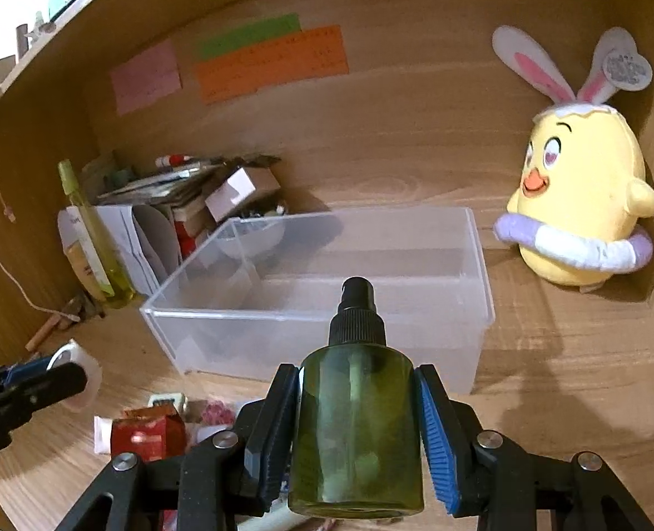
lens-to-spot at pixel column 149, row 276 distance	39.6 centimeters
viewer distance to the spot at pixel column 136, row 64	41.2 centimeters
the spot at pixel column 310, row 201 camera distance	46.5 centimeters
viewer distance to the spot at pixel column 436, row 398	9.0 centimeters
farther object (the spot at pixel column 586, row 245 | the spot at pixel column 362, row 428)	the spot at pixel column 586, row 245
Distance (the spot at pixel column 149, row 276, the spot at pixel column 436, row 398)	40.1 centimeters
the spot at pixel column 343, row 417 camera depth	8.9 centimeters
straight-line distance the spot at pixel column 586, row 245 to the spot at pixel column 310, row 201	34.6 centimeters
